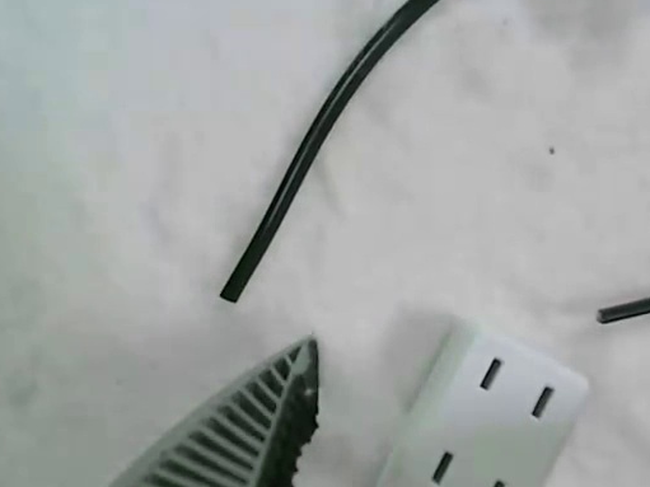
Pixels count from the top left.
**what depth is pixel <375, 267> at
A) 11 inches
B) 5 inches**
B

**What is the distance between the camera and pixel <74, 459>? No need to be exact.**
5 inches

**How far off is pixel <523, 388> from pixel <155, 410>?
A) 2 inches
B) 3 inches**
B

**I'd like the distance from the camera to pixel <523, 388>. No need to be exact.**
5 inches

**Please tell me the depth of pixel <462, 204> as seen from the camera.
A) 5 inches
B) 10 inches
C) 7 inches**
A

